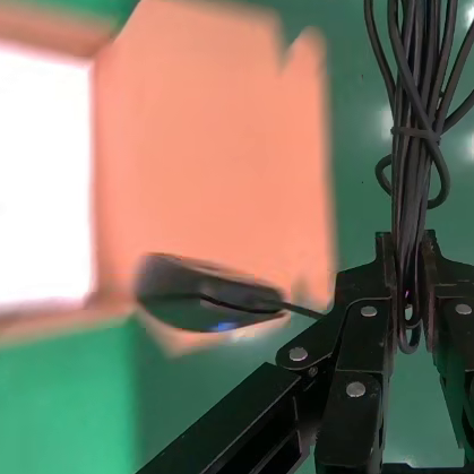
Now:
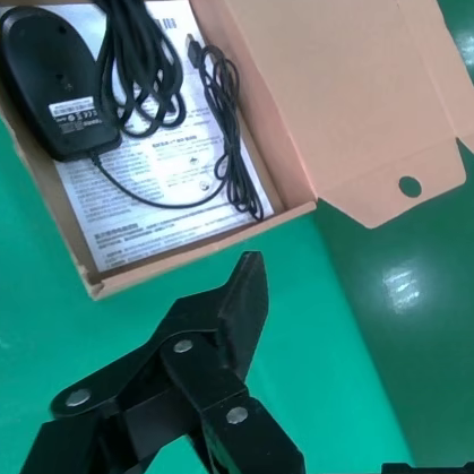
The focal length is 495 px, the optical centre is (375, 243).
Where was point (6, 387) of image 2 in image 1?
out of view
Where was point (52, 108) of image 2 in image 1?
out of view
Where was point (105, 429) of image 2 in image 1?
on the gripper
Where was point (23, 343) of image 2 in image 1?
out of view
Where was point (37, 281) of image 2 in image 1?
out of view
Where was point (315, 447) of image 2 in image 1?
out of view
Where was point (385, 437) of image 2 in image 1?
out of view
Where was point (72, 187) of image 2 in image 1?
out of view
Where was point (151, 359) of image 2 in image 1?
on the gripper
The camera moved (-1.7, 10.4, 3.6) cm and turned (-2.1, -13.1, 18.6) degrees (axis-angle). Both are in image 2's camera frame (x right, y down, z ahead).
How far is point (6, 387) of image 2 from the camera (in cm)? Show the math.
In image 1: out of view, so can't triangulate
Estimated depth ≈ 31.7 cm
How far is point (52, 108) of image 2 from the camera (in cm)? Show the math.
In image 1: out of view, so can't triangulate
Estimated depth ≈ 35.2 cm
